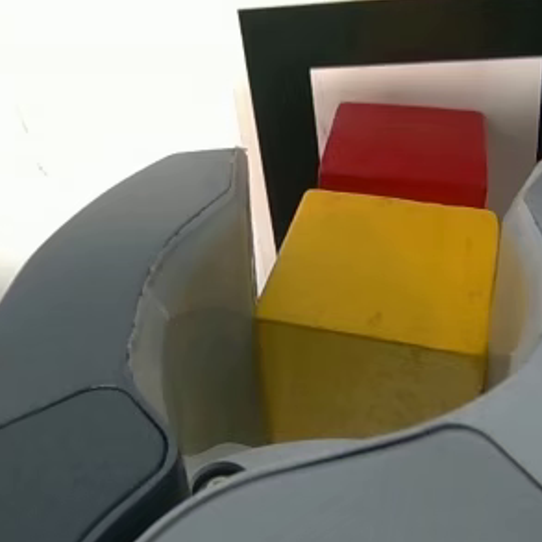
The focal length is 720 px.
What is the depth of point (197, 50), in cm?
20.7
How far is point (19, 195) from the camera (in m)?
0.25
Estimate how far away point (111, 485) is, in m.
0.07
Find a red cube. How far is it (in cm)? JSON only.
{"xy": [406, 152], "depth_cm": 18.0}
